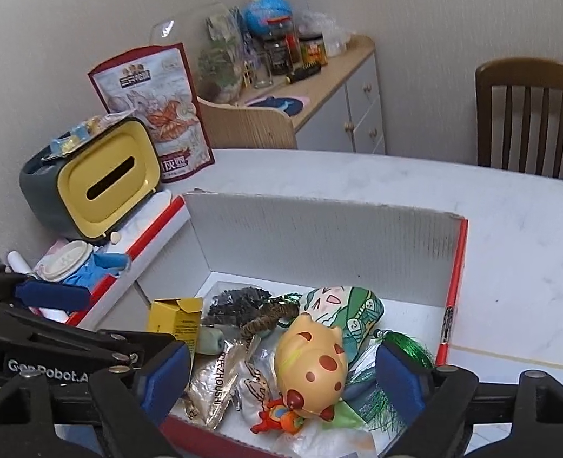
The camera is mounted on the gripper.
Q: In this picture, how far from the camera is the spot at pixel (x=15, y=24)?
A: Roughly 51.2 centimeters.
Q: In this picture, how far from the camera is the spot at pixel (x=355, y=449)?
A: Roughly 24.6 centimeters.
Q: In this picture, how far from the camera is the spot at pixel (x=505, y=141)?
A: Roughly 96.4 centimeters.
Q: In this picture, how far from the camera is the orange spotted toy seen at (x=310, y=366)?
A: Roughly 22.8 centimeters.
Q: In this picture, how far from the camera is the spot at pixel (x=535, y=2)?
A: Roughly 77.8 centimeters.
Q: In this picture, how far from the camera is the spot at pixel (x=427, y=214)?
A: Roughly 30.2 centimeters.
